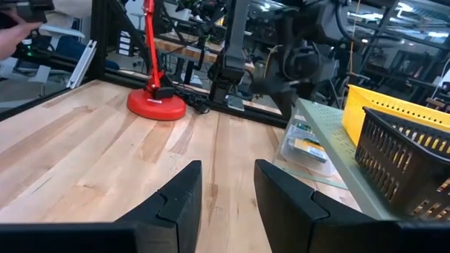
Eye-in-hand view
<question>How far must the end effector move forward until its tips are level with the basket located at column 402, row 152?</question>
<answer>0.060m</answer>
<question>If the gripper were to line up with the basket located at column 402, row 152, would it shift left or right?</question>
<answer>right</answer>
